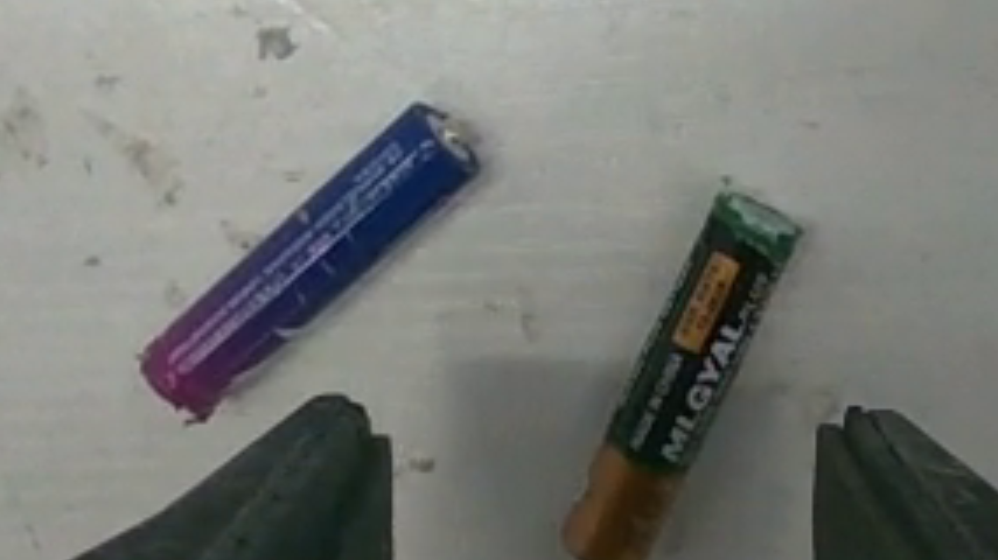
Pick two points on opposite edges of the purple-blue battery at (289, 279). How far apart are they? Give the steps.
Actual size ≈ 4.4 cm
Edges: (163, 394), (459, 126)
Apparent size = √((459 − 163)² + (394 − 126)²) = 399 px
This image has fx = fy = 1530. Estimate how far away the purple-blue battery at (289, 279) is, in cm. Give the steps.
Distance = focal length × actual size ÷ apparent size = 1530 × 4.4 ÷ 399 = 16.9 cm
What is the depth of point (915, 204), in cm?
16.2
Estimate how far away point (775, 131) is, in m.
0.16
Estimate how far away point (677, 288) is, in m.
0.16
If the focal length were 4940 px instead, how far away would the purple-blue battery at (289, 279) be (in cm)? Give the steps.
Distance = focal length × actual size ÷ apparent size = 4940 × 4.4 ÷ 399 = 54.5 cm
